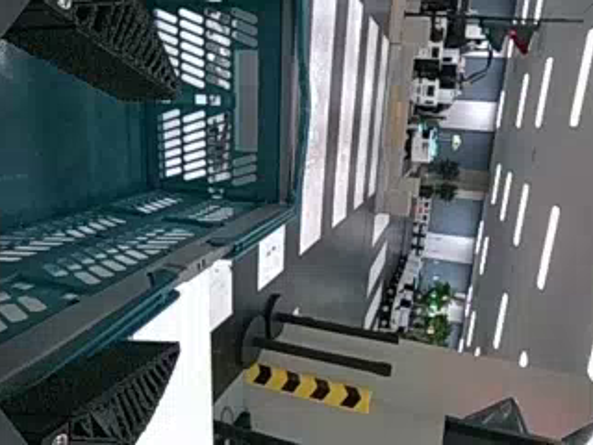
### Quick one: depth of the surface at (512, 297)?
7.49 m

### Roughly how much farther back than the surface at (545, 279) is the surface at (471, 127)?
7.73 m

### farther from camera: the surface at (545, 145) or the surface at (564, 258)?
The surface at (545, 145)

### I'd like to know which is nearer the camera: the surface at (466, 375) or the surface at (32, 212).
The surface at (32, 212)

